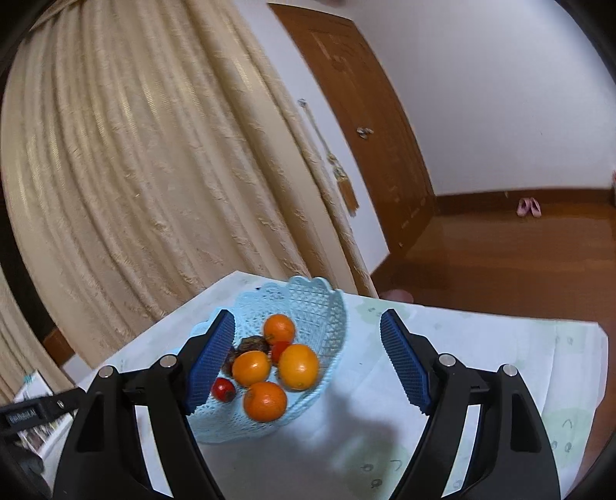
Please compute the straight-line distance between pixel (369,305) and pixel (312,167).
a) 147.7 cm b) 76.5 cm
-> b)
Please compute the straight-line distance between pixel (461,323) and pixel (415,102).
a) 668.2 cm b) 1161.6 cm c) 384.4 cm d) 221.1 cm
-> d)
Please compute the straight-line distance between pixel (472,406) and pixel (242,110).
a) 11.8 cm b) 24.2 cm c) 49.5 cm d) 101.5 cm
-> d)
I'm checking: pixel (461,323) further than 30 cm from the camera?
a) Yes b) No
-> b)
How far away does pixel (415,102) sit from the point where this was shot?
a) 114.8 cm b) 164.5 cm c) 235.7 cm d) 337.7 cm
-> b)
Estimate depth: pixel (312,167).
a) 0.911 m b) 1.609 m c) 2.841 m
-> a)
